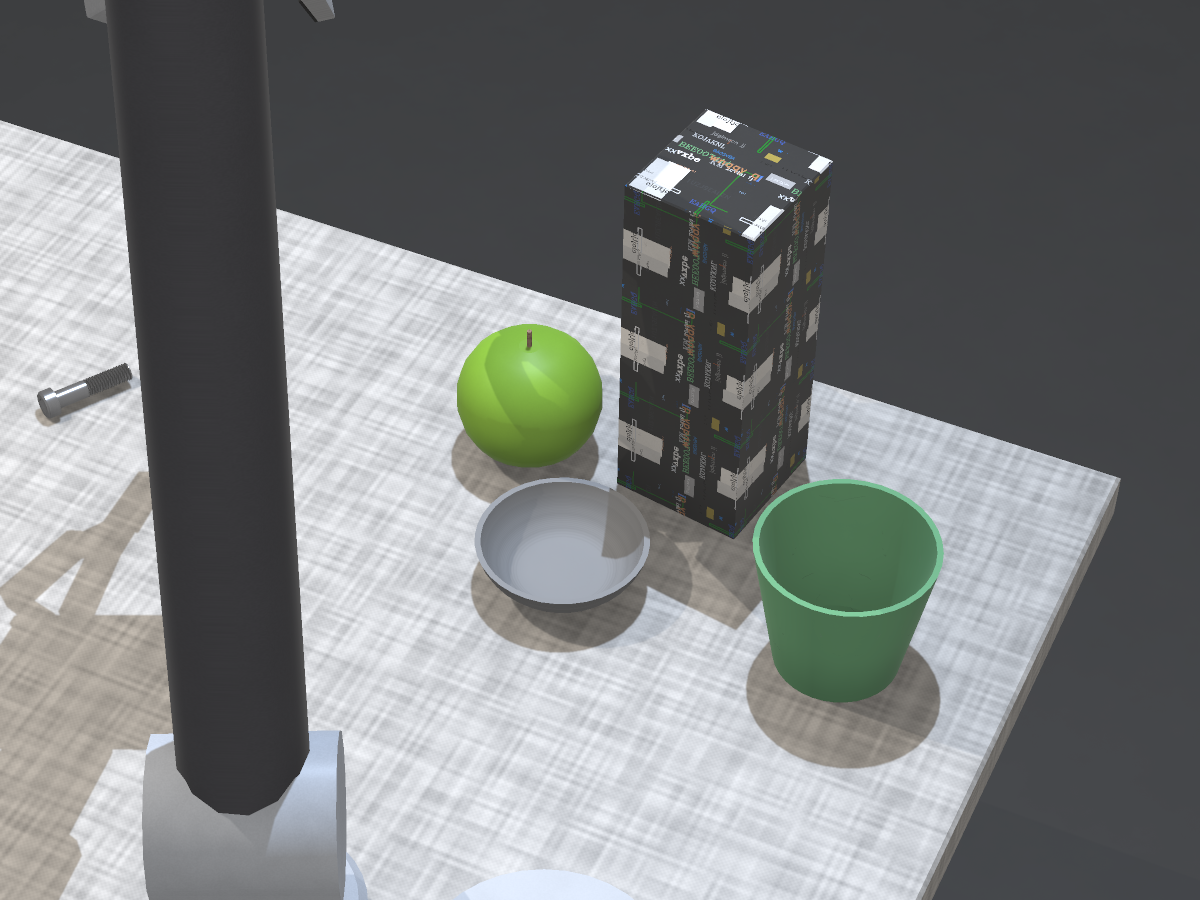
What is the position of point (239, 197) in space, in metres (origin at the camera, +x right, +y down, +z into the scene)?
(-0.129, -0.091, 0.992)

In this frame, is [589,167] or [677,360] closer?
[677,360]

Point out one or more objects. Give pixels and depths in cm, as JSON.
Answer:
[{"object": "bolt", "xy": [81, 390], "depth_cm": 147.3}, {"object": "cup", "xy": [845, 571], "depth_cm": 136.6}]

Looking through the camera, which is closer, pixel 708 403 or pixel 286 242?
pixel 708 403

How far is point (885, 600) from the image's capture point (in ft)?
4.470

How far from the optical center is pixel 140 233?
39.39 inches

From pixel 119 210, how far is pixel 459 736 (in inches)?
17.53

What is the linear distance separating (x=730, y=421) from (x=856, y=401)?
0.150 metres

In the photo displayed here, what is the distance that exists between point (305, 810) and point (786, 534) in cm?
31.7

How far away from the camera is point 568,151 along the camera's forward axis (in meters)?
2.740

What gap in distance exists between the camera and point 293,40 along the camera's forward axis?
2.867 m

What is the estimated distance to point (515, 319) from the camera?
1.535m

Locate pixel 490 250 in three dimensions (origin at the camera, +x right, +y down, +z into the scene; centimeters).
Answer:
(-10.4, -19.0, 262.9)

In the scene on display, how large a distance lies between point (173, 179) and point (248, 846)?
0.298 m

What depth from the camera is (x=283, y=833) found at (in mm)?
1130

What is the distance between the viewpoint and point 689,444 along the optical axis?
1390 mm

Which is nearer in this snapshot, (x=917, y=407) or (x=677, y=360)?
(x=677, y=360)

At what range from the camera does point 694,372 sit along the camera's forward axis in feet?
4.446
